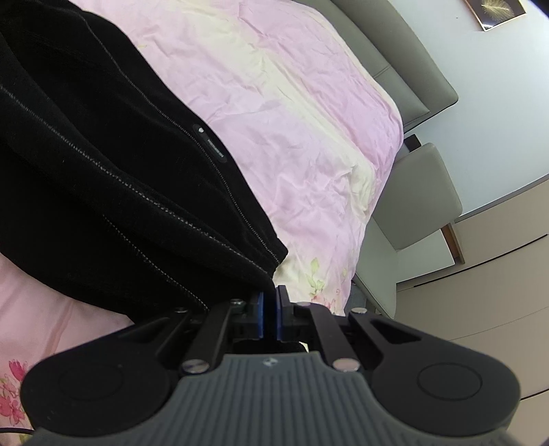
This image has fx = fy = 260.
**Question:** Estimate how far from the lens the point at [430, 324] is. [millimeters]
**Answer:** 1113 millimeters

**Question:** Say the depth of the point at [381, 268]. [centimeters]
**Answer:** 93.2 centimeters

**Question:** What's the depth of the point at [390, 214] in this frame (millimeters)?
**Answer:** 1024 millimeters

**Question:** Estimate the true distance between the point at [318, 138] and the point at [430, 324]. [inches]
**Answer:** 47.0 inches

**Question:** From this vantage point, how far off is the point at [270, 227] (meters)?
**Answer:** 0.354 meters

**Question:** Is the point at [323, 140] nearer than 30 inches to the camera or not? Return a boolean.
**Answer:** true

